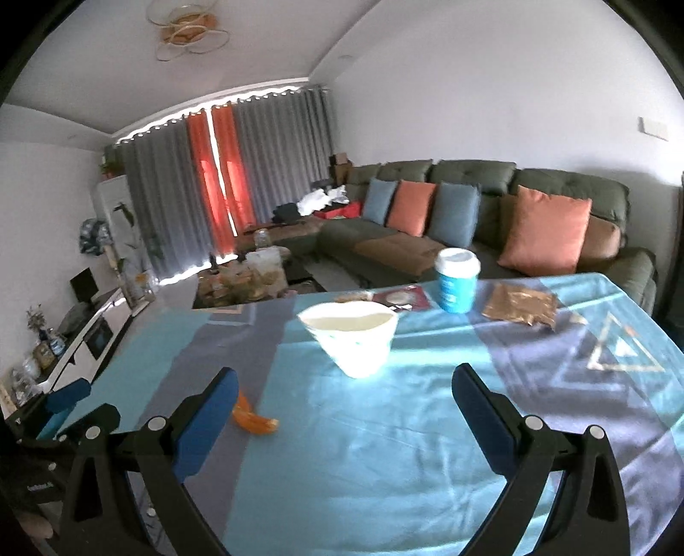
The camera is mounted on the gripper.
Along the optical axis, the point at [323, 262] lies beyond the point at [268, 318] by 2.09m.
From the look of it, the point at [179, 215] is 3.08m from the camera.
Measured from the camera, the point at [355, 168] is 2.97m away.
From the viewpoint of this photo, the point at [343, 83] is 2.74m away.
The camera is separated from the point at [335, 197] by 3.02m.
